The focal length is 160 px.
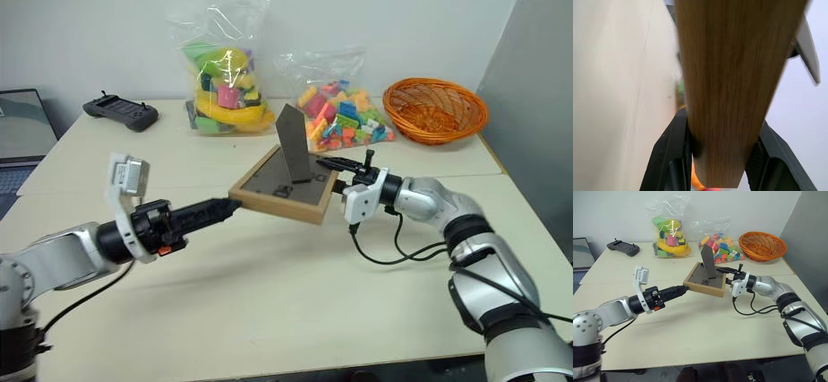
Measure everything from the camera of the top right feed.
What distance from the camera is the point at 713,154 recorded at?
7.0 cm

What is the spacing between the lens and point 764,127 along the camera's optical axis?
71 mm

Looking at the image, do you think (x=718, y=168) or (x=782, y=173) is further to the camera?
(x=718, y=168)

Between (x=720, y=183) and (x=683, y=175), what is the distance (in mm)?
42

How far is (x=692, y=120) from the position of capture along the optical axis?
62mm

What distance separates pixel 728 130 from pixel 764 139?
17mm

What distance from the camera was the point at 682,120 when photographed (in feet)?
0.246

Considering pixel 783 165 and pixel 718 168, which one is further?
pixel 718 168

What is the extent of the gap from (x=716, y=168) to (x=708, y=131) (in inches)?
1.20

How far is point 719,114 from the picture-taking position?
5.5 centimetres

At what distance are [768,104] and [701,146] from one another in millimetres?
33

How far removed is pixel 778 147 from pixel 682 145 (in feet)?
0.123

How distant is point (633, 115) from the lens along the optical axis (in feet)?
0.739

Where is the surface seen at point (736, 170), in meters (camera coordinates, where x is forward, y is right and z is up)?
(0.080, 0.020, -0.039)

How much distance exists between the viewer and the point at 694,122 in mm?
61

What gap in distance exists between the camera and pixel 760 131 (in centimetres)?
6.1

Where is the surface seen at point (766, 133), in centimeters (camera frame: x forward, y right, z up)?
(6.7, 2.9, -1.7)

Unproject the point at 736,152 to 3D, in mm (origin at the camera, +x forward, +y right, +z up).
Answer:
(68, 17, -25)

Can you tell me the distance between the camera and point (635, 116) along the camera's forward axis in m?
0.229

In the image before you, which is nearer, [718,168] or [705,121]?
[705,121]
